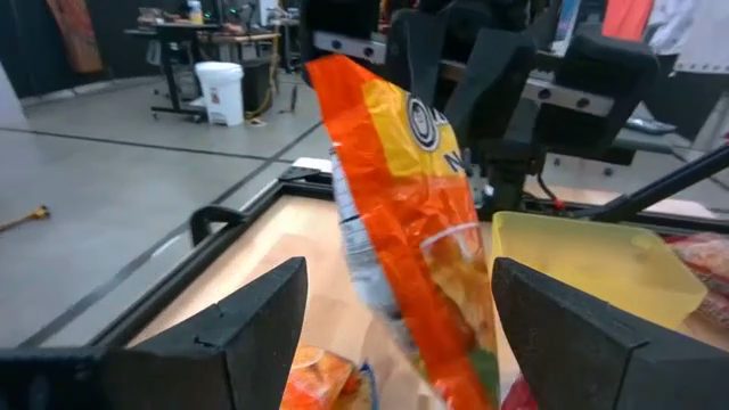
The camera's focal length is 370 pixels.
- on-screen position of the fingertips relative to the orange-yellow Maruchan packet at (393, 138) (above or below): below
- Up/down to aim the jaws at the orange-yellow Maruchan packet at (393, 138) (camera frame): up
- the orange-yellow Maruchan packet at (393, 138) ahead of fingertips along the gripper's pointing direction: 0.7cm
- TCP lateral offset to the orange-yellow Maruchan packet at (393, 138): left: 0.3cm
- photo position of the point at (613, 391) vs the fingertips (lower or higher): lower
